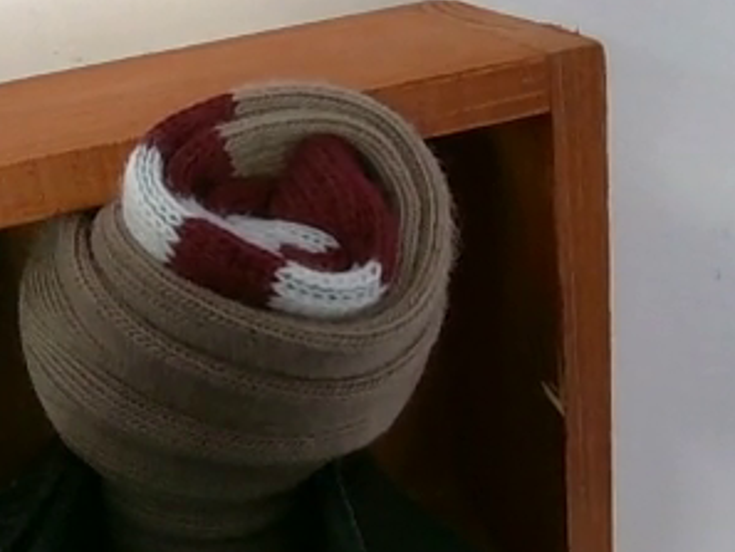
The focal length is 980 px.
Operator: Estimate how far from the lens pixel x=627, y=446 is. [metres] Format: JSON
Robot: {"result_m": 0.197}
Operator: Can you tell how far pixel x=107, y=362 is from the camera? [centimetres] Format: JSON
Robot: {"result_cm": 9.4}
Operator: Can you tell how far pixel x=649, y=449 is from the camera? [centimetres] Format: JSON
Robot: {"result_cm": 19.9}
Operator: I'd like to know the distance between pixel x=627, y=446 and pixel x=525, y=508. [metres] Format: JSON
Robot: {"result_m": 0.056}
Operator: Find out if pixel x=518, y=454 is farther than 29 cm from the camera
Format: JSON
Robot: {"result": false}
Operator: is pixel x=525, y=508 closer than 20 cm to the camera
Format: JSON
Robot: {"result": true}
